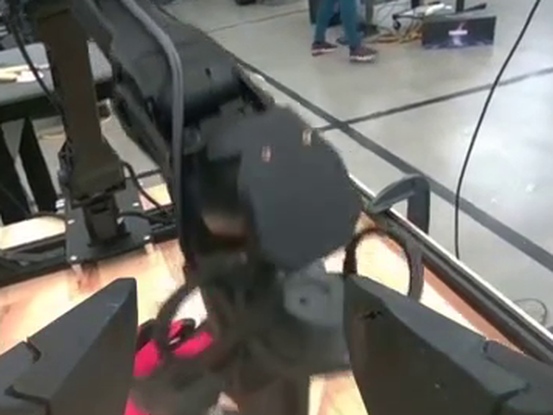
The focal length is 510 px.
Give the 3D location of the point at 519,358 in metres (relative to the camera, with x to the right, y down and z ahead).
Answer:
(0.033, 0.021, 0.075)

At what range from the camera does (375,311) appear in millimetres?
94

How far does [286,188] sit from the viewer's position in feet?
0.771

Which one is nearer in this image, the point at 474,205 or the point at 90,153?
the point at 90,153

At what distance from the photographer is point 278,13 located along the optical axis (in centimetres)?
605.8

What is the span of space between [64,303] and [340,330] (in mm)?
472

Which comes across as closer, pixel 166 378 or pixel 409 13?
pixel 166 378

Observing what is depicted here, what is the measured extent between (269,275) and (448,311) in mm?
352

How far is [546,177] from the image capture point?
248.2cm

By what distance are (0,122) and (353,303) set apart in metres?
1.098

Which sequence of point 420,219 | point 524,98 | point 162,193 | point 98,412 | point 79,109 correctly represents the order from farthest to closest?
point 524,98 → point 162,193 → point 420,219 → point 79,109 → point 98,412

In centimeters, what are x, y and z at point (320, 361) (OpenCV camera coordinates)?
(2.2, 8.1, 27.2)

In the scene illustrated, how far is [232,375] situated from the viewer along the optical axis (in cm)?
29.5

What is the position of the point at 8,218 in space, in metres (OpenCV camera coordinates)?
(-0.634, 0.025, 1.104)

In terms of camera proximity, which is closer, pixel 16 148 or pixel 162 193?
pixel 162 193

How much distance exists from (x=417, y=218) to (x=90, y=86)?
475mm

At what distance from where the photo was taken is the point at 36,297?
24.93 inches

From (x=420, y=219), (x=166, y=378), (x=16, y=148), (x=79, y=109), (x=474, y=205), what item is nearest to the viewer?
(x=166, y=378)

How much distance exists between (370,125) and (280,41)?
2.373 meters

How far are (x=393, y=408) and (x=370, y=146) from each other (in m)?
2.901

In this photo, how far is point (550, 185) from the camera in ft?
7.966

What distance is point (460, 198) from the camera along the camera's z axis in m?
2.397

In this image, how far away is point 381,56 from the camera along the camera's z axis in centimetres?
430.2
